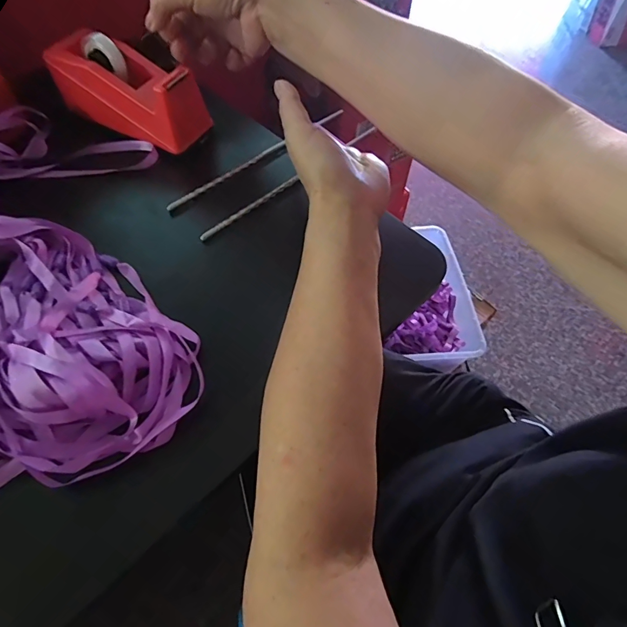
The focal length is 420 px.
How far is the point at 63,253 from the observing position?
0.345m

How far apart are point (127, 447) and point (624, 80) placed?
113.34 inches

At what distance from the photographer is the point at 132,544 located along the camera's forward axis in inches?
13.86

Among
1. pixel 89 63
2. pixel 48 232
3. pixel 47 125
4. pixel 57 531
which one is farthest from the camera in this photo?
pixel 47 125

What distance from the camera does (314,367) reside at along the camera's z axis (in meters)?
0.248

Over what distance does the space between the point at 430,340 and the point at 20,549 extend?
0.641 metres

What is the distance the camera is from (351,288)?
0.282 meters

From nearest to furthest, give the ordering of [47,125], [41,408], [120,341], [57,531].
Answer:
[41,408], [120,341], [57,531], [47,125]

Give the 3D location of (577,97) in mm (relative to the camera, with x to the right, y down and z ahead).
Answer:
(1312, -1076, 2086)

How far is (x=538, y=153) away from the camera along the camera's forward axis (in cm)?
28.1

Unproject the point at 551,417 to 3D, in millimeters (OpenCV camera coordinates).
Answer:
(625, 272, 1102)

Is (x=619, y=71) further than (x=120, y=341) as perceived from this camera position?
Yes

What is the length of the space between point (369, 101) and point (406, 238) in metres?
0.116

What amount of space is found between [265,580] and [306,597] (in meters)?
0.023

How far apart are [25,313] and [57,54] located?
0.916 ft

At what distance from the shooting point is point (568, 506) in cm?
22.8

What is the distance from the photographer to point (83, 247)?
357 mm

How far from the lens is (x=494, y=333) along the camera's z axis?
124.0 cm

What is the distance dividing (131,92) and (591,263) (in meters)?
0.419

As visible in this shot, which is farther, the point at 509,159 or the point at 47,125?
the point at 47,125

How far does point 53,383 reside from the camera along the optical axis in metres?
0.251

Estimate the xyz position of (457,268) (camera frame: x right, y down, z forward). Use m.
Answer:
(0.278, -0.088, 0.814)

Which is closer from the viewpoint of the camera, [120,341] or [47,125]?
[120,341]
